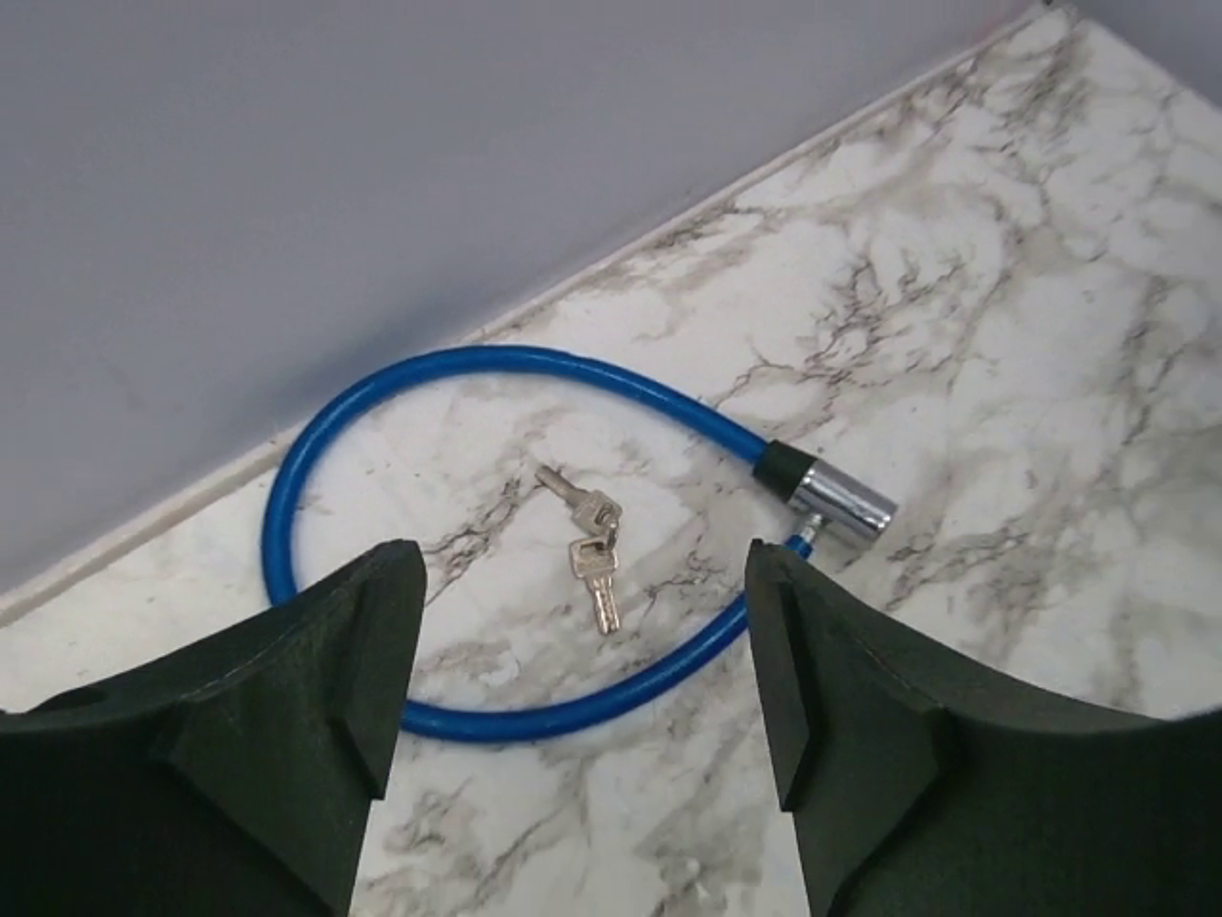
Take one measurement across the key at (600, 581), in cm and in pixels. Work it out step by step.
Physical size: about 4.0 cm
Edge pixels: (586, 539), (617, 629)
Size in pixels = sqrt((617 - 586)^2 + (629 - 539)^2) = 95 px
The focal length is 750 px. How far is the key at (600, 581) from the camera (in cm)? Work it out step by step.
Depth = focal length * physical size / size in pixels = 750 * 4.0 / 95 = 31.6 cm
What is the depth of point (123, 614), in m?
0.28
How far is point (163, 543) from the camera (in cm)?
29.9
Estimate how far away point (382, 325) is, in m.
0.32
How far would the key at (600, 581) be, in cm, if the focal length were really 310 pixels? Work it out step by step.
Depth = focal length * physical size / size in pixels = 310 * 4.0 / 95 = 13.1 cm
